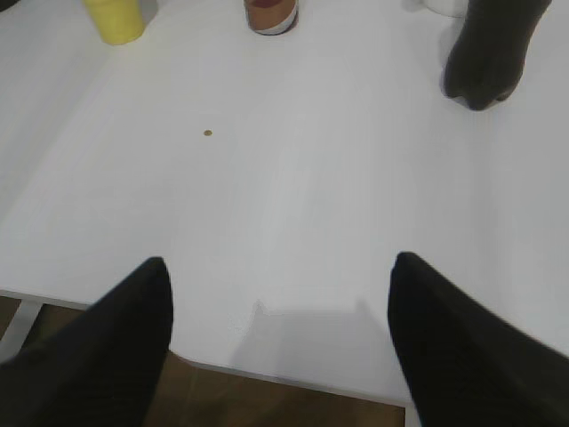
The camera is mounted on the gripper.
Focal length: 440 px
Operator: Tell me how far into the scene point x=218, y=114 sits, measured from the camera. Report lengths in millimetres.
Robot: 353
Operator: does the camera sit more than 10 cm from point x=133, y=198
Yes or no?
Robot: Yes
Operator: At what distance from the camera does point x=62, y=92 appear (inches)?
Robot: 15.1
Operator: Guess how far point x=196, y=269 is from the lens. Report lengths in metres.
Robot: 0.275
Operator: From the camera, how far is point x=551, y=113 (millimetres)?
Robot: 330
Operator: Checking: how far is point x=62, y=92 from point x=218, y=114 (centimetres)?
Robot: 14.6
